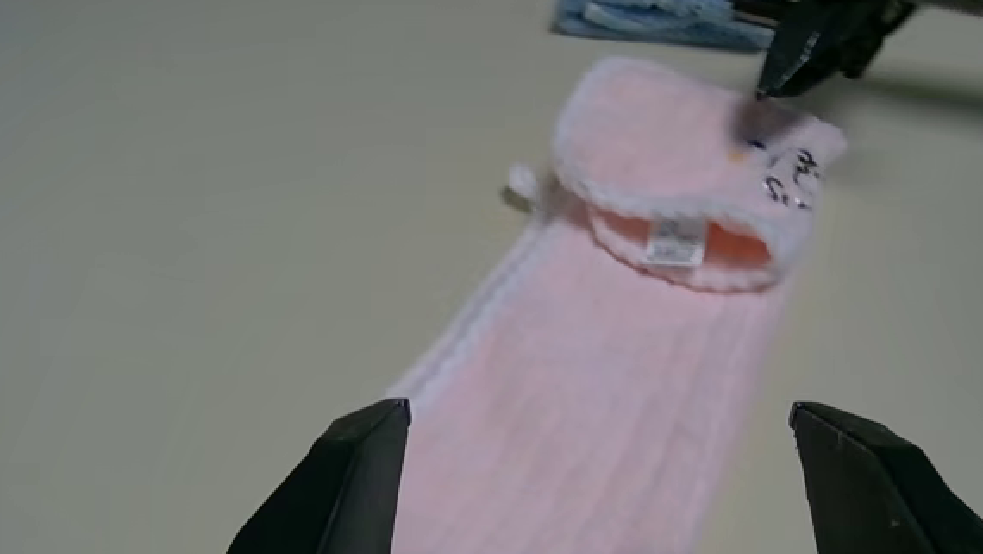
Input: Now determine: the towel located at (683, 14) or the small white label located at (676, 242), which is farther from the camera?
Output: The towel
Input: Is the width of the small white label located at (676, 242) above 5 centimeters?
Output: Nope
